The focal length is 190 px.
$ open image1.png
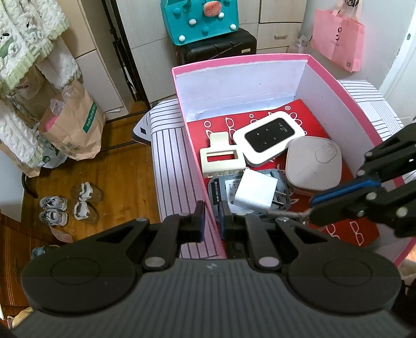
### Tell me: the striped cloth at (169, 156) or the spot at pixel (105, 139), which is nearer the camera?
The striped cloth at (169, 156)

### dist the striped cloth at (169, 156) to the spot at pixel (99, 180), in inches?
Roughly 37.6 inches

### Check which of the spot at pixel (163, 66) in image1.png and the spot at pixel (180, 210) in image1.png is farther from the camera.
The spot at pixel (163, 66) in image1.png

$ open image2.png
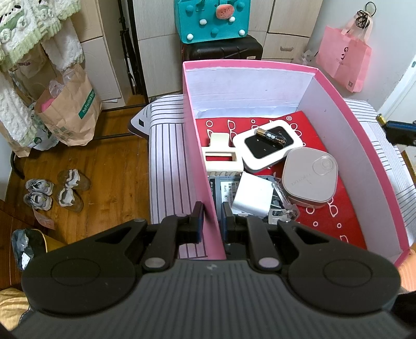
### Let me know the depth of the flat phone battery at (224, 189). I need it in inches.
Roughly 9.0 inches

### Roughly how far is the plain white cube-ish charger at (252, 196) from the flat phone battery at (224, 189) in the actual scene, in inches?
Roughly 1.4 inches

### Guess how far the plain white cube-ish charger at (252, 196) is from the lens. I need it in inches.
Roughly 8.2 inches

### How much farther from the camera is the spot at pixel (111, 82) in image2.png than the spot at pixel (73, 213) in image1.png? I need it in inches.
6.5 inches

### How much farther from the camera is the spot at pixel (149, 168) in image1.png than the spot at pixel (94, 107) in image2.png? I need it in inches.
7.3 inches

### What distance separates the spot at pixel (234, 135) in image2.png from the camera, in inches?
Roughly 10.8 inches

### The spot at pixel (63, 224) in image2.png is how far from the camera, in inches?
Roughly 31.0 inches

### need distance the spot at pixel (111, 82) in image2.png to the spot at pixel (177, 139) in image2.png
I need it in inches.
Roughly 40.1 inches

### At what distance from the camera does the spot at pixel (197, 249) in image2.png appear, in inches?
Roughly 8.0 inches

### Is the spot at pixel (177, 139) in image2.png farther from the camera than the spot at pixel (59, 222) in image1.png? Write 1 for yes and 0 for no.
0

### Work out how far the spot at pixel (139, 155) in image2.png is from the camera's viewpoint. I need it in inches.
Roughly 40.8 inches

